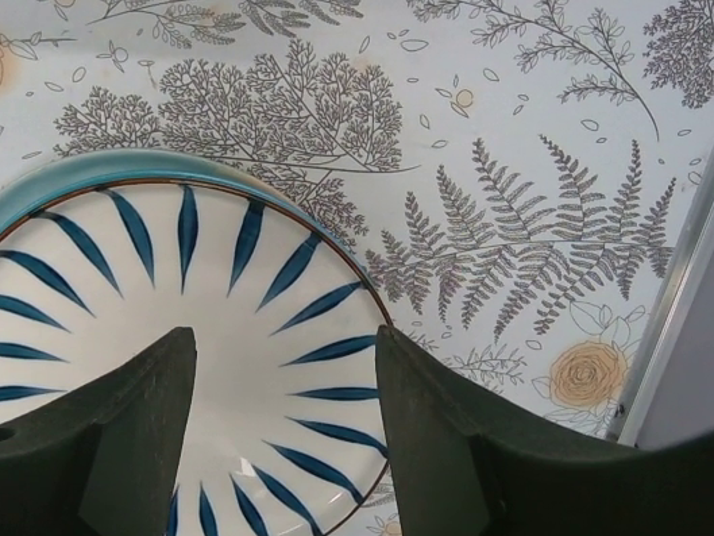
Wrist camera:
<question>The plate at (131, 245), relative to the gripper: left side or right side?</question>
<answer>Going by the photo, left.</answer>
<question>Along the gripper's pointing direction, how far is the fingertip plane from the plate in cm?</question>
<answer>Estimated 6.8 cm.</answer>
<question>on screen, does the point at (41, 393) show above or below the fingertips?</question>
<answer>In the picture, the point at (41, 393) is below the fingertips.</answer>
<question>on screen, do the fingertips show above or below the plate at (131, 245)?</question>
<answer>In the shot, the fingertips are below the plate at (131, 245).</answer>
